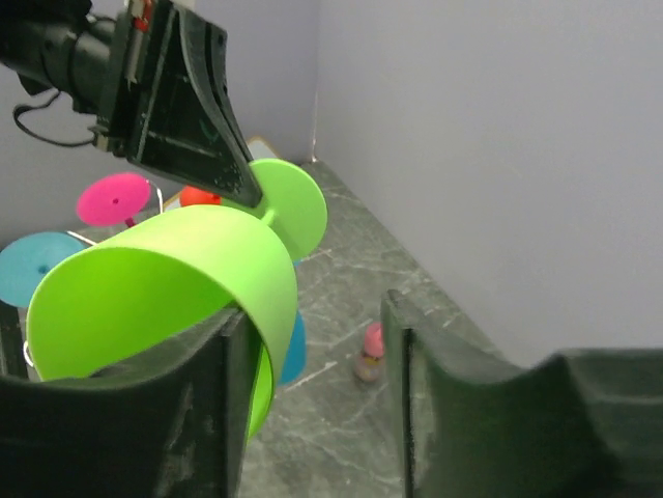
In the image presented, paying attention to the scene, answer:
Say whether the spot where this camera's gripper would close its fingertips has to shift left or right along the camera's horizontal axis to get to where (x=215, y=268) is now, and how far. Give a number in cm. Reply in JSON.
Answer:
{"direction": "left", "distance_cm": 3.5}

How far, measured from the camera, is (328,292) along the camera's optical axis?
0.791m

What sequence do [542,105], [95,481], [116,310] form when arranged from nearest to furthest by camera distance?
[95,481] < [116,310] < [542,105]

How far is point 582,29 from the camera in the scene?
0.453 meters

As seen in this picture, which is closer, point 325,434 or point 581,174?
point 581,174

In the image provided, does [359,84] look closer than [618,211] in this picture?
No

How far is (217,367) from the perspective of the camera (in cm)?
8.6

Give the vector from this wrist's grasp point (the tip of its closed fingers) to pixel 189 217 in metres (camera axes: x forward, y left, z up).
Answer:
(0.006, 0.054, 0.028)

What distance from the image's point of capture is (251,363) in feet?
0.400

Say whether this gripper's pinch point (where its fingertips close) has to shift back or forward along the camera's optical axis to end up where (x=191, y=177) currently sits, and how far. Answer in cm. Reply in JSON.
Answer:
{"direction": "forward", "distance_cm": 11.0}

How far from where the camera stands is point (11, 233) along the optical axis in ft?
2.575

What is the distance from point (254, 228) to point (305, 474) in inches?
20.55

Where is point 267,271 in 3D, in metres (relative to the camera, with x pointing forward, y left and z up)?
(0.152, 0.027, -0.009)

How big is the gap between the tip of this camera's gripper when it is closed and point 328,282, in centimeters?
66.0

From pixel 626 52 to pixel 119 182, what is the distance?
56.2cm

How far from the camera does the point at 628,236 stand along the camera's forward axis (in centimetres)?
48.7

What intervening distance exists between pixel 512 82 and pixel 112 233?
77.8 centimetres

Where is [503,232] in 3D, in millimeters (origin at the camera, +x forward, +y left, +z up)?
(650, -263, 21)

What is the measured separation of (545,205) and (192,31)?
1.660 feet

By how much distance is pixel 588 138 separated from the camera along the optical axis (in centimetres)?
48.8

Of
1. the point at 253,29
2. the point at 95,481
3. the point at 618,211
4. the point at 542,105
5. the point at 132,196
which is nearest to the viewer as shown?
the point at 95,481

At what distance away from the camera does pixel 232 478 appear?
0.102m

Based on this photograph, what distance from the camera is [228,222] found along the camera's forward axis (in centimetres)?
16.1

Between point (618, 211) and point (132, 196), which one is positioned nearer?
point (132, 196)

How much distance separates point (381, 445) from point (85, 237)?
693 mm

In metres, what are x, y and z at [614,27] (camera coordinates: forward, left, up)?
(0.428, -0.292, 0.232)

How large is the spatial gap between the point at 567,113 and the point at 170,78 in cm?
46.7
